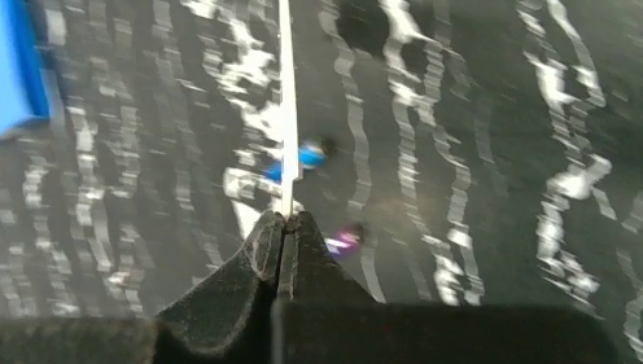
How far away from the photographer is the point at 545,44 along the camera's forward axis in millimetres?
209

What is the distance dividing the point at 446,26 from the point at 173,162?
22.3 cm

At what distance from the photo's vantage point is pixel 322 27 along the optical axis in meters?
0.274

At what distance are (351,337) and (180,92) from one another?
1.136ft

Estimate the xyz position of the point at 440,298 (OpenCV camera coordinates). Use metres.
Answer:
(0.056, 0.055, 0.268)

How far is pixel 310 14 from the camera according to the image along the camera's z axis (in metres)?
0.277

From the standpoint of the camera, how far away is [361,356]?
3.3cm

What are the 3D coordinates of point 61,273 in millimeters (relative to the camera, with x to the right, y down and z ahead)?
(-258, 91, 556)

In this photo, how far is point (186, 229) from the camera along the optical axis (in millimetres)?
393

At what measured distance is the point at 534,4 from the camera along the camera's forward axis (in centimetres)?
20.8

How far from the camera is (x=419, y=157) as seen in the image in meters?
0.257

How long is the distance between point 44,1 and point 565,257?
0.432 metres

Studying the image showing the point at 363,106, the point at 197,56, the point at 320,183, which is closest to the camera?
the point at 363,106

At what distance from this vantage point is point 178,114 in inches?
14.47

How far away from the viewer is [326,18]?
0.890ft

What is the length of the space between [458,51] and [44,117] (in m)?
0.394

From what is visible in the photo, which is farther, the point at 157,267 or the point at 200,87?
the point at 157,267

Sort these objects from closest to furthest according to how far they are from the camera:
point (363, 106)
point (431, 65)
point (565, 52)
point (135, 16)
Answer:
point (565, 52) → point (431, 65) → point (363, 106) → point (135, 16)

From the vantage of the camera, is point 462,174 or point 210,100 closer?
point 462,174

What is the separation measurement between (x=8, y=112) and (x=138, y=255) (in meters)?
0.192

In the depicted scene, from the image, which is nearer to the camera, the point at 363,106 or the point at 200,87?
the point at 363,106

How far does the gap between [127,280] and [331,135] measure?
10.51 inches

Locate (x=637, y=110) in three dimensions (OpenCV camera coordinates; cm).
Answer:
(11.0, -2.5, 19.5)
